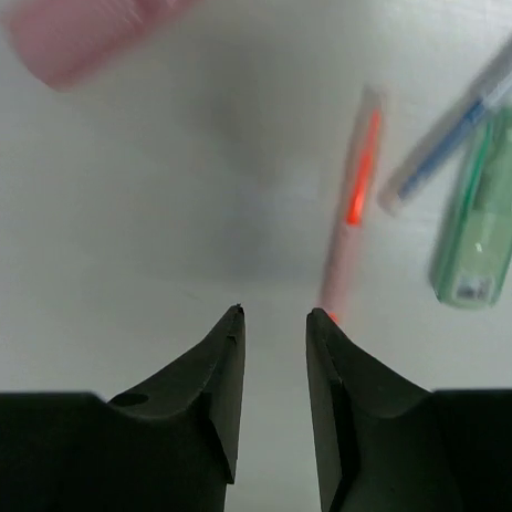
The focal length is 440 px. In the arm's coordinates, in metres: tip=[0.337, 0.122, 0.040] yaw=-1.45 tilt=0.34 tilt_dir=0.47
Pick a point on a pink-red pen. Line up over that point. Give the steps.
Pink-red pen: at (353, 202)
Spot straight below the gripper: (289, 242)
Gap right in the image ≈ 0.026 m
Gap up in the image ≈ 0.021 m
Image right, in the arm's axes = (cos(yaw), sin(yaw)) = (cos(-1.45), sin(-1.45)) = (0.121, -0.993)
Image up, in the arm's axes = (-sin(yaw), cos(yaw)) = (0.993, 0.121)
Move = gap right × image right + gap up × image up = 0.026 × (0.121, -0.993) + 0.021 × (0.993, 0.121) = (0.024, -0.023) m
Goal = tip + move = (0.337, 0.122) + (0.024, -0.023) = (0.361, 0.099) m
Distance to move = √(0.024² + (-0.023)²) = 0.033 m
Already lined up (within 0.02 m)? 0.033 ≥ 0.02, so no
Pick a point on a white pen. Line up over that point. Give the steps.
White pen: at (486, 86)
Spot straight below the gripper: (289, 242)
Gap right in the image ≈ 0.068 m
Gap up in the image ≈ 0.068 m
Image right, in the arm's axes = (cos(yaw), sin(yaw)) = (cos(-1.45), sin(-1.45)) = (0.121, -0.993)
Image up, in the arm's axes = (-sin(yaw), cos(yaw)) = (0.993, 0.121)
Move = gap right × image right + gap up × image up = 0.068 × (0.121, -0.993) + 0.068 × (0.993, 0.121) = (0.076, -0.059) m
Goal = tip + move = (0.337, 0.122) + (0.076, -0.059) = (0.413, 0.063) m
Distance to move = √(0.076² + (-0.059)²) = 0.096 m
Already lined up (within 0.02 m)? 0.096 ≥ 0.02, so no
